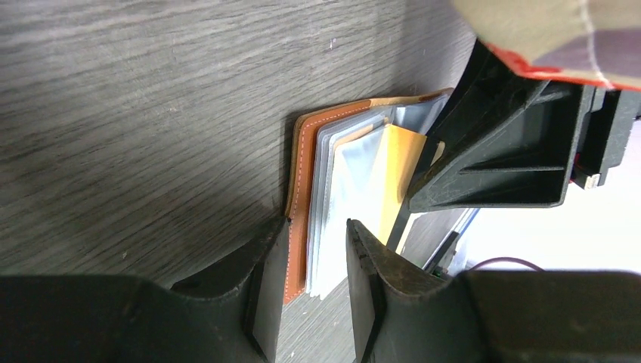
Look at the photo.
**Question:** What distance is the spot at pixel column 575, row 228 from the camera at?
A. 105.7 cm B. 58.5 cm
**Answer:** B

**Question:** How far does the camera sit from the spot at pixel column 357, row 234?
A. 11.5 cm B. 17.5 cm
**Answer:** A

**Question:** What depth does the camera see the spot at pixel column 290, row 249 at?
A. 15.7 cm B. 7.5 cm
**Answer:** A

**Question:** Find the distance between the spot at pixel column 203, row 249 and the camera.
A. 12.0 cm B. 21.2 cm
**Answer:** A

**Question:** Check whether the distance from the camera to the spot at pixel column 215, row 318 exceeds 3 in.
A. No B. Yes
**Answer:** A

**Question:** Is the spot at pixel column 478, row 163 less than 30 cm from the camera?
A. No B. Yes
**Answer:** B

